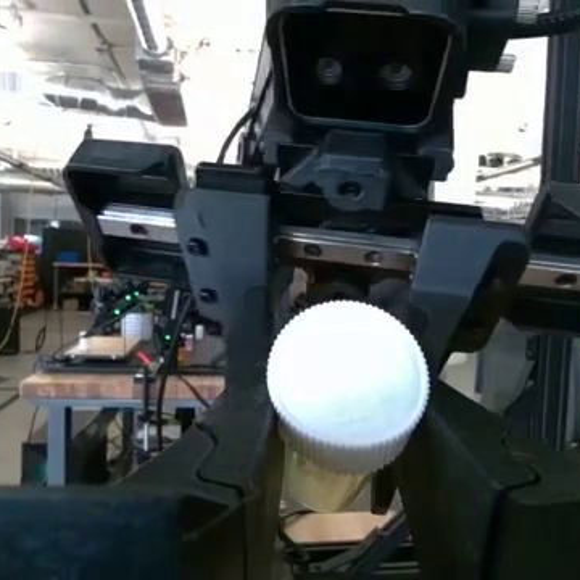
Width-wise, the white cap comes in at 0.025 metres.
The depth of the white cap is 0.083 metres.
